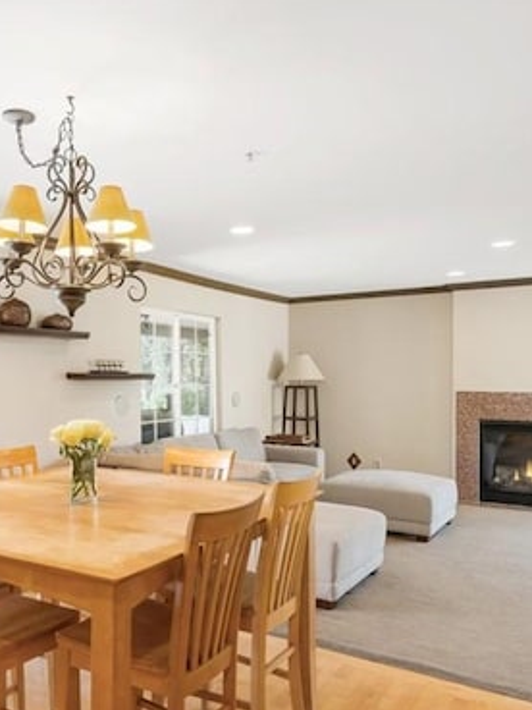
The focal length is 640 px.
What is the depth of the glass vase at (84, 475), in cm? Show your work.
Edge pixels: (84, 454), (84, 503)
Physical span ≈ 18.9 cm
Span in the image = 503 - 454 = 49 px
Distance = focal length * physical span / span in the image = 640 * 18.9 / 49 = 246.9 cm
